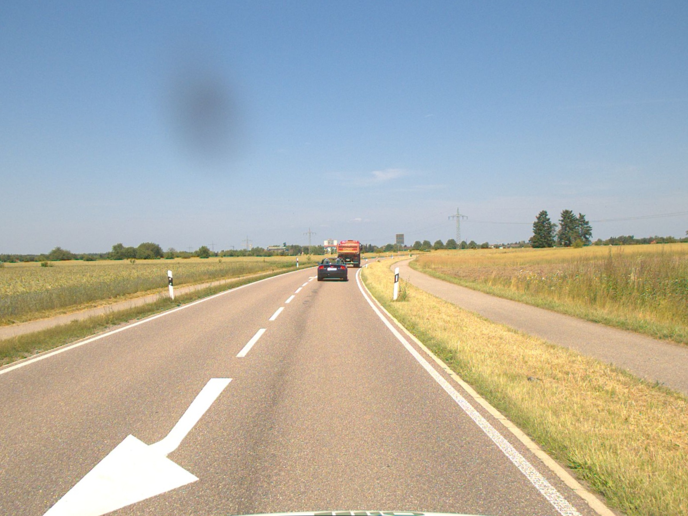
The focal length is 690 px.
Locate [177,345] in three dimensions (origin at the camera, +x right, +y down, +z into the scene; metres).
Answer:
(-2.80, 1.41, 11.64)

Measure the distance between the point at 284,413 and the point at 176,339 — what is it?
20.5 ft

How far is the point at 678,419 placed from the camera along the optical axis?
679cm

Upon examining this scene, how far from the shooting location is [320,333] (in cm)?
1365

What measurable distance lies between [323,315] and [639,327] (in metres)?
7.55

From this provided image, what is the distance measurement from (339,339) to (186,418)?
6.35m

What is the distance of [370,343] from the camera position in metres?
12.1

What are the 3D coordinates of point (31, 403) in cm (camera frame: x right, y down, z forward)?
(-319, 142, 705)

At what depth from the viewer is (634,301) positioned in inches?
778

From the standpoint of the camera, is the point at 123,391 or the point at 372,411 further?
the point at 123,391

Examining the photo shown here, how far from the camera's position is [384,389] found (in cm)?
798

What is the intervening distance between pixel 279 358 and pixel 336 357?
2.75 feet

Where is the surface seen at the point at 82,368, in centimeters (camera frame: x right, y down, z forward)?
(-346, 140, 916)

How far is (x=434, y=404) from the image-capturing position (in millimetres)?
7169

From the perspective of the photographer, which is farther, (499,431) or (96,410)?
(96,410)

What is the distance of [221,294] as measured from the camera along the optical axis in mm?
26535

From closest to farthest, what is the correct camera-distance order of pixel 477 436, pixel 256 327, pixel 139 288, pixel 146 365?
pixel 477 436, pixel 146 365, pixel 256 327, pixel 139 288

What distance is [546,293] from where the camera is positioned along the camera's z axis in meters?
27.6

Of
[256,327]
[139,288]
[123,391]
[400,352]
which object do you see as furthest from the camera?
[139,288]

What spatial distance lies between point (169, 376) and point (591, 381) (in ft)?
17.3

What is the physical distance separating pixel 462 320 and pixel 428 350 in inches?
215

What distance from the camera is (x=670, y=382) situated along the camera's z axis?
10.0m

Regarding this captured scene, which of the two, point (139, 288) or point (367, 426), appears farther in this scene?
point (139, 288)
